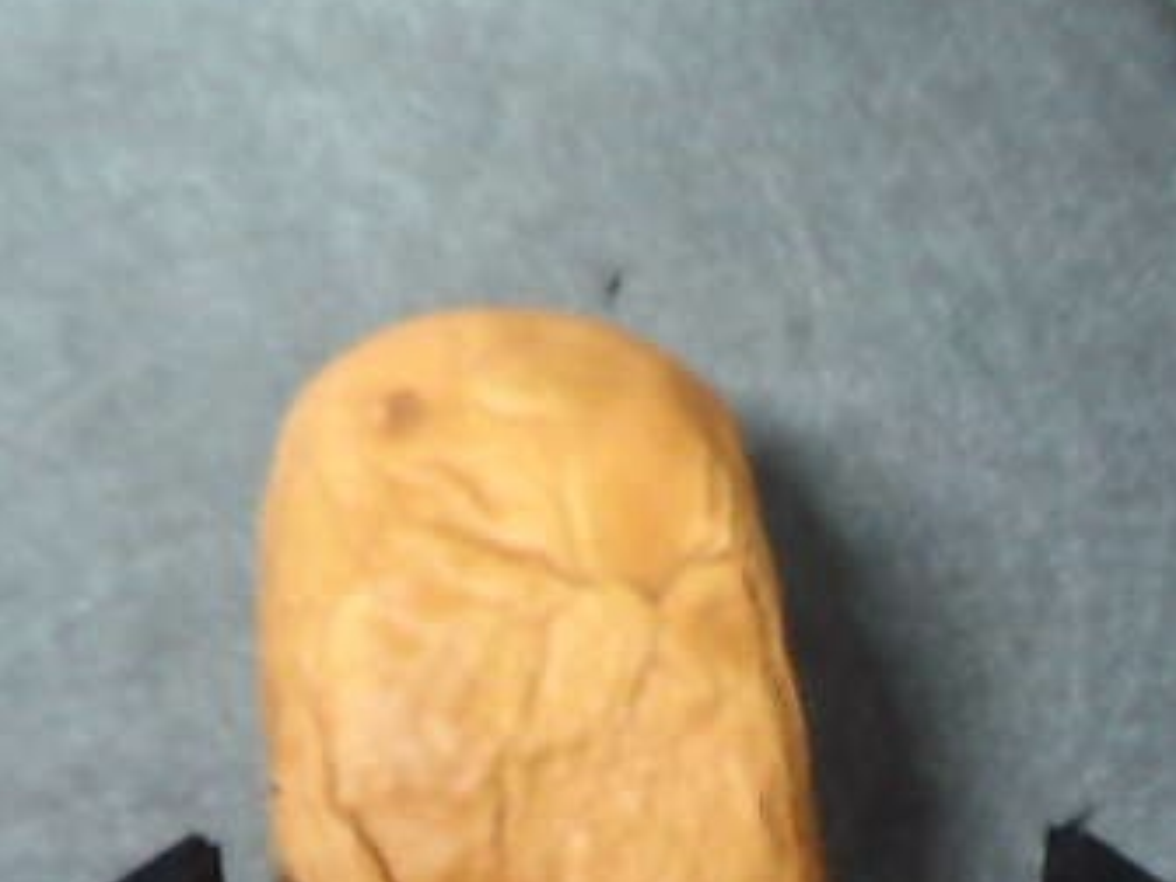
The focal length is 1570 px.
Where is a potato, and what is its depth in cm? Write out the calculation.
Location: (551, 827)
Edges: (275, 861), (814, 796)
Apparent span = √((814 − 275)² + (861 − 796)²) = 543 px
True span ≈ 4.2 cm
Depth = focal length × true span ÷ apparent span = 1570 × 4.2 ÷ 543 = 12.1 cm
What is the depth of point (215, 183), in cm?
19.3
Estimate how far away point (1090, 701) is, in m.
0.168
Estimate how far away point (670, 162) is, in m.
0.191
